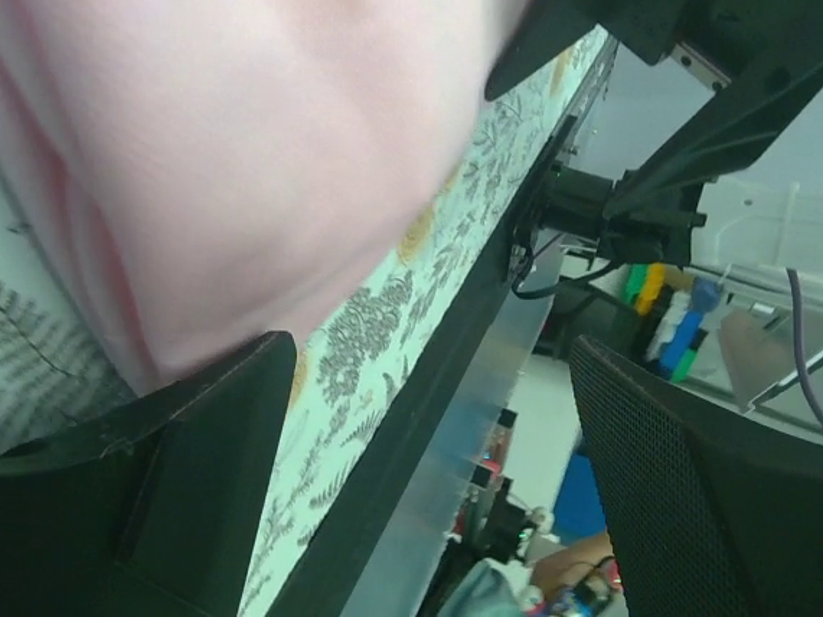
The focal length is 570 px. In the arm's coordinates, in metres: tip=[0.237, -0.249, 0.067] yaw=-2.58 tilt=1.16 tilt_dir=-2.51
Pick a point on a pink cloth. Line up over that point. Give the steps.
Pink cloth: at (228, 108)
Going straight down, the gripper lands at: (298, 298)
Error right in the image ≈ -0.013 m
Error up in the image ≈ 0.068 m
Image right, in the arm's axes = (cos(yaw), sin(yaw)) = (cos(-2.58), sin(-2.58)) = (-0.846, -0.533)
Image up, in the arm's axes = (-sin(yaw), cos(yaw)) = (0.533, -0.846)
Move = error right × image right + error up × image up = -0.013 × (-0.846, -0.533) + 0.068 × (0.533, -0.846) = (0.047, -0.051) m
Goal = tip + move = (0.237, -0.249) + (0.047, -0.051) = (0.284, -0.300) m
Length of the move = √(0.047² + (-0.051)²) = 0.069 m
Lined up before the move (within 0.02 m)? 0.069 ≥ 0.02, so no
